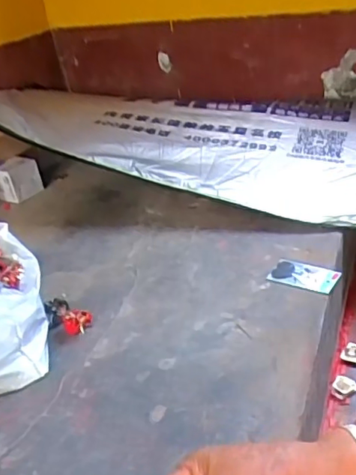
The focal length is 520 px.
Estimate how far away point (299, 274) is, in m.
1.050
